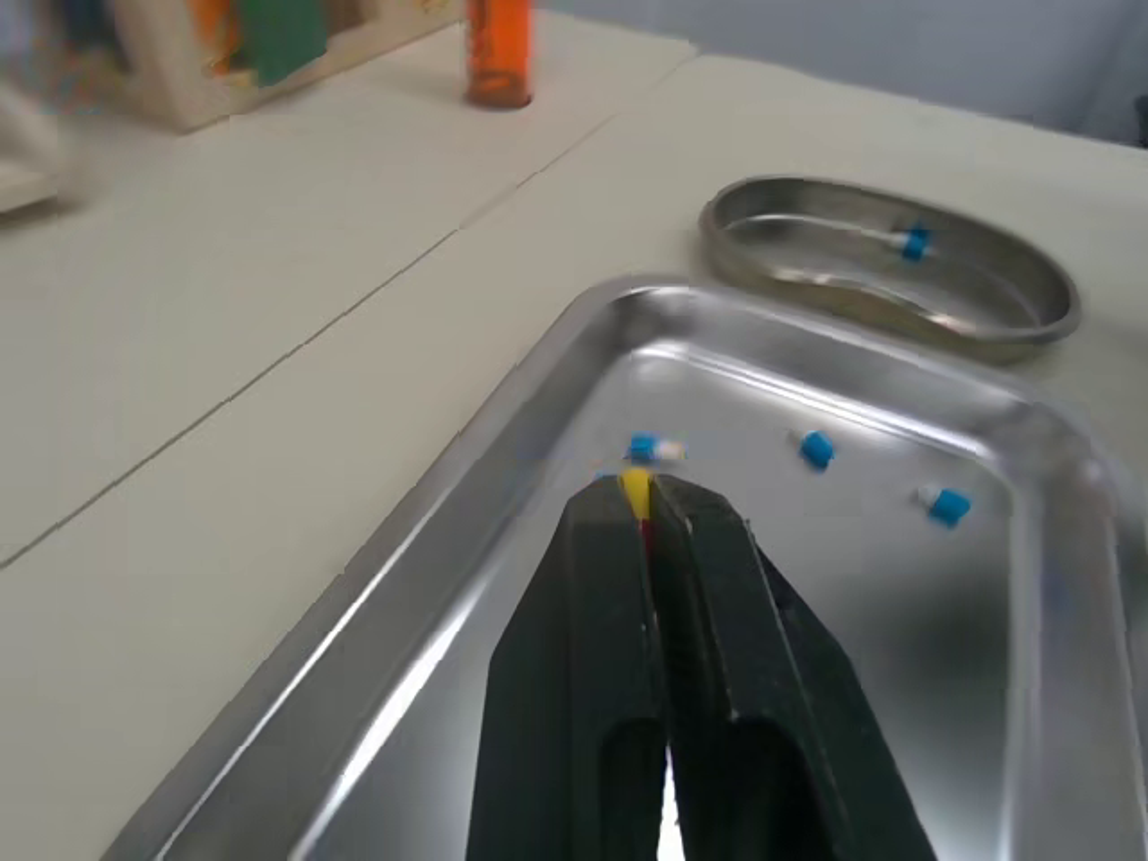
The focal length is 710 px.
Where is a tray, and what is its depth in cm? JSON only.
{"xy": [906, 268], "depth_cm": 36.5}
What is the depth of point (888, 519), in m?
0.248
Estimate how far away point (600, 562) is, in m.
0.072
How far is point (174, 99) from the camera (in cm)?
40.2
